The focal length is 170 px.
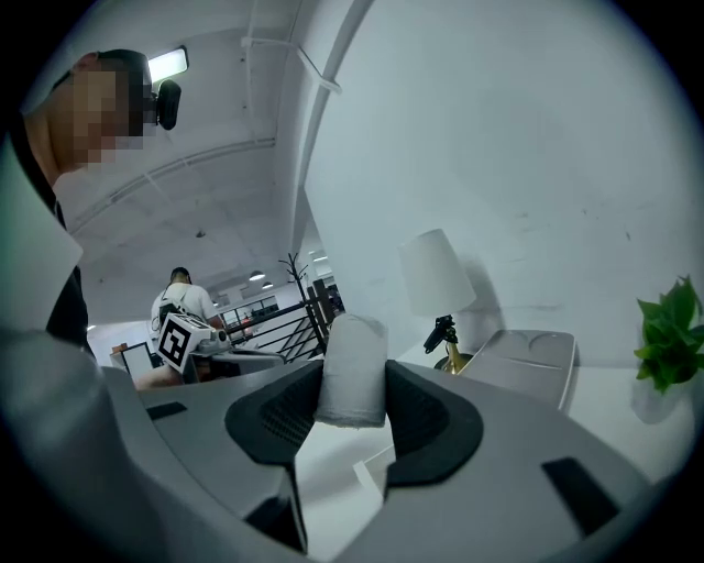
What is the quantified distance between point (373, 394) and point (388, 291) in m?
0.73

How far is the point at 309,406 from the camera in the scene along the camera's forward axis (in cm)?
8.3

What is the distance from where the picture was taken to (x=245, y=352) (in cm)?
23.5

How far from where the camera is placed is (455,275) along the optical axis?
308 mm

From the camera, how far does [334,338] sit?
4.17 inches

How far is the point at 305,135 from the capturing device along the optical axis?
0.94 metres

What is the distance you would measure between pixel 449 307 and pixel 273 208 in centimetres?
457.0

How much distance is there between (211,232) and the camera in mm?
3533

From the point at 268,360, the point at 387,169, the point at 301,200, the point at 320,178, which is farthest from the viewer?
the point at 301,200

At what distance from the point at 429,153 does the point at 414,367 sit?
0.53 m

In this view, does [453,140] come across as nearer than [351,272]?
Yes

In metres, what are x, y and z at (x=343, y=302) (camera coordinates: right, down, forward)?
(-0.091, 0.218, 1.525)

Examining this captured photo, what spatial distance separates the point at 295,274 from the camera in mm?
2266

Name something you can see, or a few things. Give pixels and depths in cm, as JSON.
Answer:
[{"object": "small white roll", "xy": [352, 363], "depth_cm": 9.5}]

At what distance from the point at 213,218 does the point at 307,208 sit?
3.01 m

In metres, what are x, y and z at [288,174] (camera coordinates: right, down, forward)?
(-0.814, -1.326, 1.805)

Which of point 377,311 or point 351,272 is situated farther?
point 351,272

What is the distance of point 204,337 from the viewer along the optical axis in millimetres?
196
